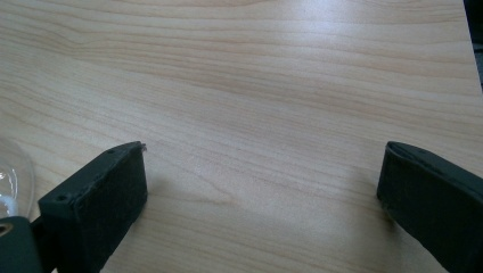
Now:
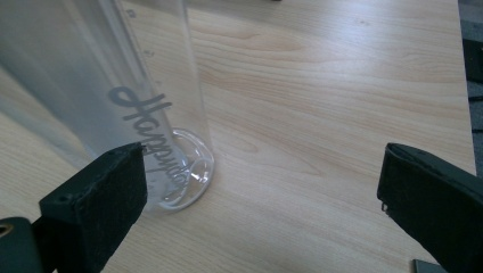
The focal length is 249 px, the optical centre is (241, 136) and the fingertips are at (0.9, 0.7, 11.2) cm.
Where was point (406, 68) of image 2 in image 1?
[377, 5]
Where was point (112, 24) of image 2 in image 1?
out of view
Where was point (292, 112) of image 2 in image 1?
[191, 88]
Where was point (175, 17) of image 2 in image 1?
out of view
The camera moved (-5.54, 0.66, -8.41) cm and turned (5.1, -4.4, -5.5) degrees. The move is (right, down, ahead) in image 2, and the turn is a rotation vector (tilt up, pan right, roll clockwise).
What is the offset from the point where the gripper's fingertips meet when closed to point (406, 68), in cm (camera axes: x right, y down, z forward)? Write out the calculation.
Match in image 1: (377, 5)
Lens distortion: small
With the camera's turn undone = (377, 5) rotated by (-5.1, 4.4, 5.5) degrees = (408, 41)
Shift in y = 41 - 68 = -27 px
Pixels from centre = 41 - 136 = -95 px
Depth = (focal length * move down - pixels from centre * move ahead) / shift = (249 * 0.66 - (-95) * (-8.41)) / (-27) = (164.34 - 798.95) / (-27) = -634.61 / (-27) = 23.5 cm
Right of the camera: about 15.8 cm
Down from the camera: about -6.5 cm
Offset = (right, down, depth) - fingertips = (15.8, -6.5, 23.5) - (0.9, 0.7, 11.2) = (14.9, -7.2, 12.3) cm
Between the fingers? no
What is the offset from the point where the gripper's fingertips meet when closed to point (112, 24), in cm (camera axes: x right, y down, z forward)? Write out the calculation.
Match in image 1: out of view, so can't triangulate
Depth by eye: about 10.0 cm
Right of the camera = (x - centre x) * depth / focal length = (112 - 241) * 10.0 / 249 = -5.2 cm
Down from the camera = (y - centre y) * depth / focal length = (24 - 136) * 10.0 / 249 = -4.5 cm
Offset = (right, down, depth) - fingertips = (-5.2, -4.5, 10.0) - (0.9, 0.7, 11.2) = (-6.1, -5.2, -1.2) cm
Between the fingers? no
